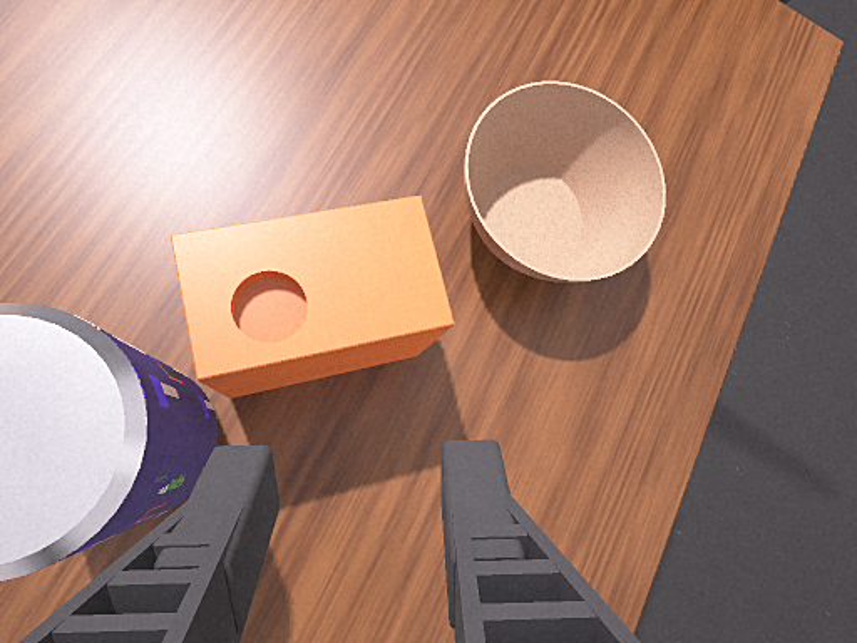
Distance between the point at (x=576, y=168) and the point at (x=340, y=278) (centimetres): 17
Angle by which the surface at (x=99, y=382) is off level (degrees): 0
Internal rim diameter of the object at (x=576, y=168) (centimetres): 10
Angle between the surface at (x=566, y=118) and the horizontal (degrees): 69
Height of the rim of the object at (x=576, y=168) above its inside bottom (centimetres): 5
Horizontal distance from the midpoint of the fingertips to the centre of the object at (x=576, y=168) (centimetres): 16
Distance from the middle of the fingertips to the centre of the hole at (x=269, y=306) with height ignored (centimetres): 6
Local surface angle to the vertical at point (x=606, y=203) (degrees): 27
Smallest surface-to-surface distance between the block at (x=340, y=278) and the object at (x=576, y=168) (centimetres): 3
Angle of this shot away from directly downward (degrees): 16
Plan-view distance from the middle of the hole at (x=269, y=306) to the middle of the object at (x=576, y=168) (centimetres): 15
